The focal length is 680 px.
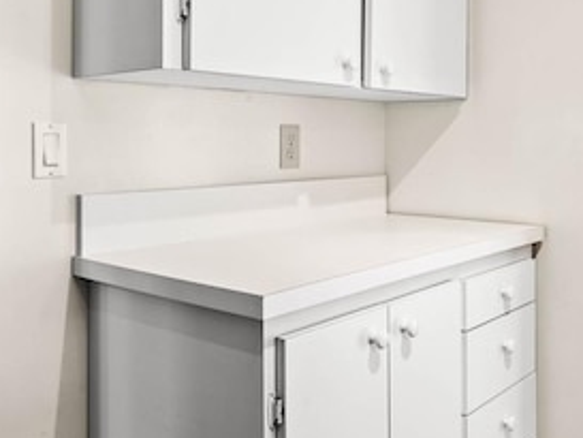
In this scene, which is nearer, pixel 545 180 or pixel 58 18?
pixel 58 18

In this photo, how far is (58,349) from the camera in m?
1.48

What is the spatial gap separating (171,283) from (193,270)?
0.07m

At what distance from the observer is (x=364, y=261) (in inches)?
54.4

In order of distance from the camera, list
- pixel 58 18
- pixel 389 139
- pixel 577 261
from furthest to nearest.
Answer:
pixel 389 139, pixel 577 261, pixel 58 18

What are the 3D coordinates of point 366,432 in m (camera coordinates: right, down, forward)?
(0.15, 0.40, 1.31)

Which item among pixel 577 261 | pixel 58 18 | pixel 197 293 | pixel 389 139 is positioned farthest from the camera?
pixel 389 139

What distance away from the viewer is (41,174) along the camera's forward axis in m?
1.42

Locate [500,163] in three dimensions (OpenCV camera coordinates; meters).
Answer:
(0.63, -0.17, 1.98)

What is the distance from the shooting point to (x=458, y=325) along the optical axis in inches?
61.6

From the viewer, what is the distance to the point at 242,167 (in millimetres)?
1834

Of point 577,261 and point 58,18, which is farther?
point 577,261

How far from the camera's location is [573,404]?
1.85 metres

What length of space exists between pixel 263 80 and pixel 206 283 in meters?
0.49

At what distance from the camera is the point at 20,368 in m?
1.43

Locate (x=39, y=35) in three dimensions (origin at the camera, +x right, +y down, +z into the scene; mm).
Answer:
(-507, -376, 1418)

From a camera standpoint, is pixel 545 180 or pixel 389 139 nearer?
pixel 545 180

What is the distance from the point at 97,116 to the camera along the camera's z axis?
152cm

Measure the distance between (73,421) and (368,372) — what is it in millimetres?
659

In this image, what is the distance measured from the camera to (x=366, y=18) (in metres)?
1.63

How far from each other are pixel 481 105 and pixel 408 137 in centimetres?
29

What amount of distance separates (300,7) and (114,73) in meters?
0.41

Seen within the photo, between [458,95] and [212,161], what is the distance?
768mm
